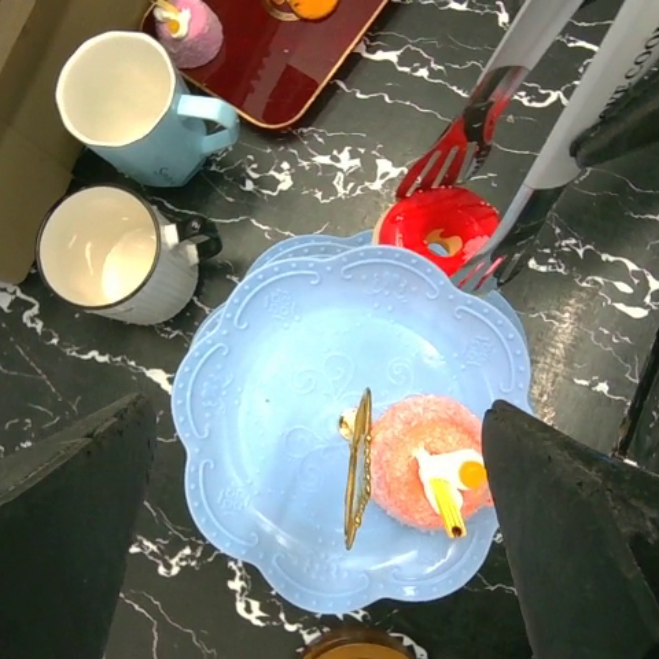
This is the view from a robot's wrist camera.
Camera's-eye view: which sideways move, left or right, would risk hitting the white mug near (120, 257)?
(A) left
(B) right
(A) left
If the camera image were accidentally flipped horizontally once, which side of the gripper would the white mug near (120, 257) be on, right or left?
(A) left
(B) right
(B) right
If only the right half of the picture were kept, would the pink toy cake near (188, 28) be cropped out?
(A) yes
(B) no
(A) yes
